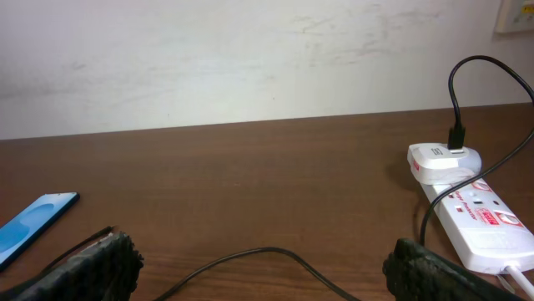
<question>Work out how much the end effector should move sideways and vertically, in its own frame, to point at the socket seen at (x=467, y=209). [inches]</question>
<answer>8.5 right, 4.2 down</answer>
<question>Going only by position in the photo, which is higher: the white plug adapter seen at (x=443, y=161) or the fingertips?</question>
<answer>the white plug adapter seen at (x=443, y=161)</answer>
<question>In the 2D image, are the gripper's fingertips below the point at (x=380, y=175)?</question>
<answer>yes</answer>
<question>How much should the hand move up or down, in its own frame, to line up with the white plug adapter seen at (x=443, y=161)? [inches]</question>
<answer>2.9 down</answer>
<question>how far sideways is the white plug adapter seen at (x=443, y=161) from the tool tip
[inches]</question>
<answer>8.3 right</answer>
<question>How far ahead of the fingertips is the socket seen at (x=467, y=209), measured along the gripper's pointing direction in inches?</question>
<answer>6.5</answer>
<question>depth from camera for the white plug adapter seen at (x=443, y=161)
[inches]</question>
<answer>12.6</answer>
